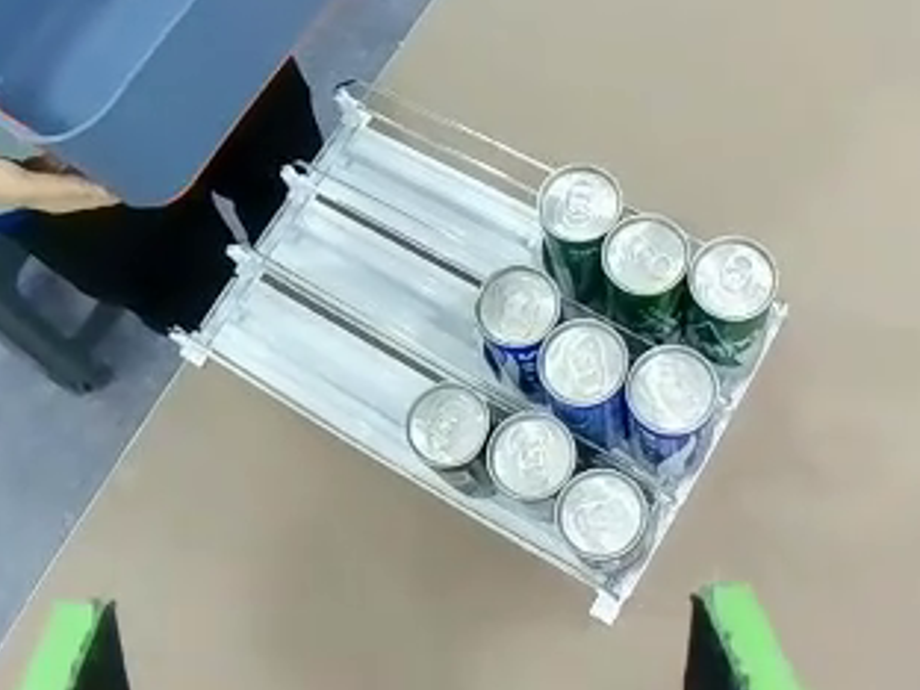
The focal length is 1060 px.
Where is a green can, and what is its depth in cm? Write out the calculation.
Pixel: (735, 272)
Endpoints: (691, 292), (772, 312)
Span in the image = √((772 − 691)² + (312 − 292)²) = 83 px
Real span ≈ 4.8 cm
Depth = focal length × real span ÷ span in the image = 1060 × 4.8 ÷ 83 = 61.3 cm
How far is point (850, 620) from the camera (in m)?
0.635
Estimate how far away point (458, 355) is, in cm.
75.5
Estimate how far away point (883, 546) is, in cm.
64.6
